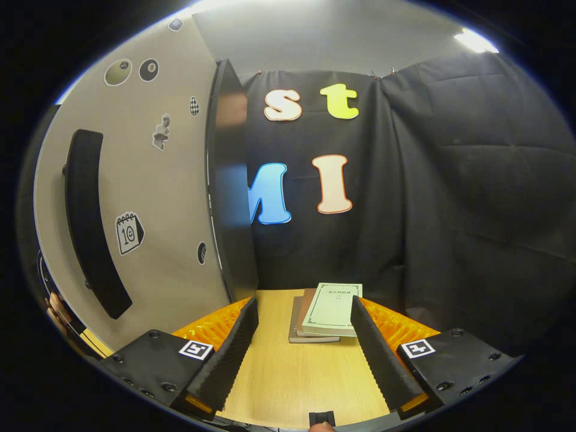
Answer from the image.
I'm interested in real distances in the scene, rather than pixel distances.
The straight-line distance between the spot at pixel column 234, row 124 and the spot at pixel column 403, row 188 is 70cm.
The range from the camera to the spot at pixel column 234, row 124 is 48cm.
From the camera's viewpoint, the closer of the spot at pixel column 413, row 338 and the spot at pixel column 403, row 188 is the spot at pixel column 413, row 338.
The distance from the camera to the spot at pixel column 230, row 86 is 38cm.
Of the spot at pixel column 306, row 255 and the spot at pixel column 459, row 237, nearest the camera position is the spot at pixel column 459, row 237.
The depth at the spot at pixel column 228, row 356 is 7cm.
